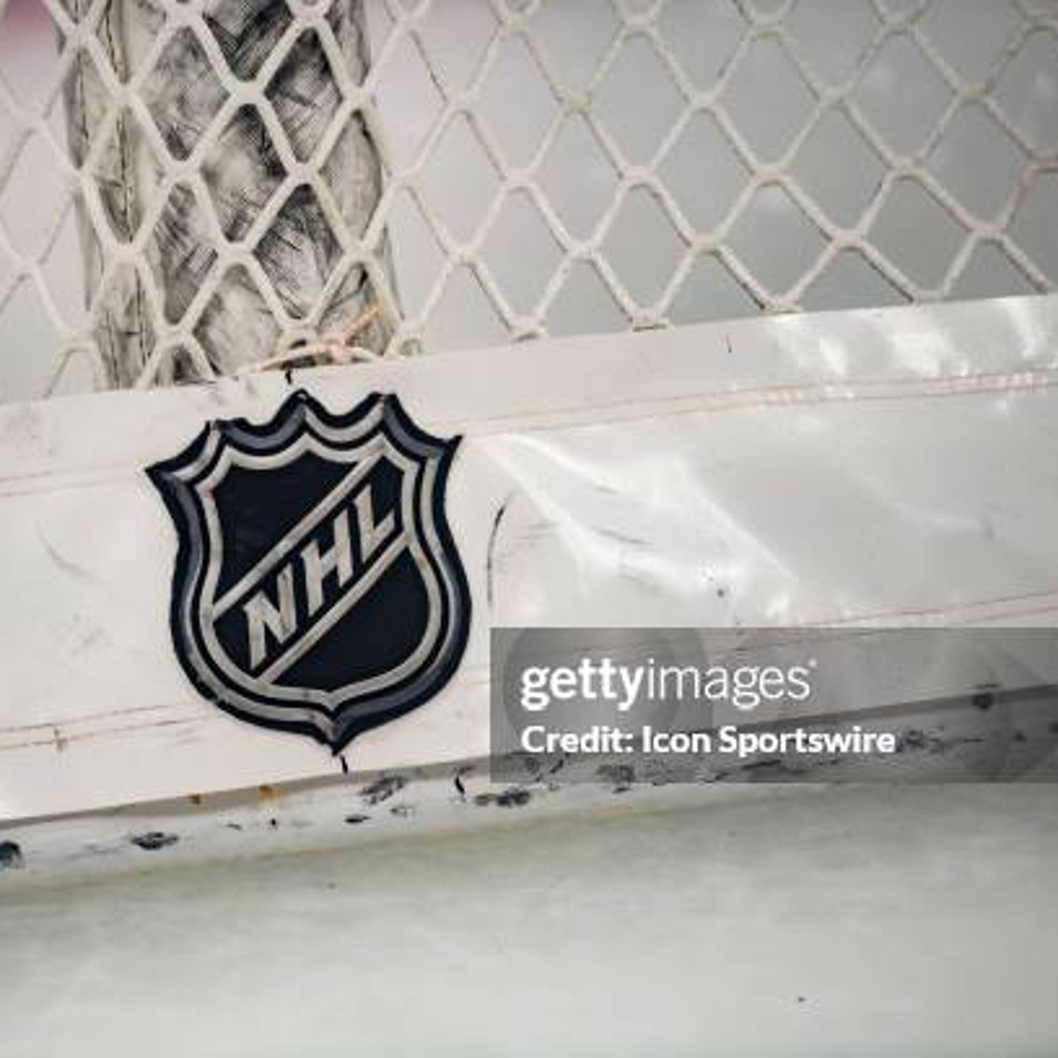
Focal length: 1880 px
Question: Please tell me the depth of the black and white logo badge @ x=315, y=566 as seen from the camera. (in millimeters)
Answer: roughly 894 millimeters

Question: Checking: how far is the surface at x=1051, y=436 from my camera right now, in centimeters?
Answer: roughly 94.8 centimeters

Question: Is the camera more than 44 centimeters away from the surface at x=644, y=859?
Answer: yes

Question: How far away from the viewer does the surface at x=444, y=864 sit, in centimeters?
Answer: roughly 93.8 centimeters

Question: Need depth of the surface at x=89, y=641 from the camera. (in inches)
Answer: roughly 35.4 inches

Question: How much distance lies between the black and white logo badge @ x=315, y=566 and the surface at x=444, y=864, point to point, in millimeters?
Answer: roughly 169 millimeters

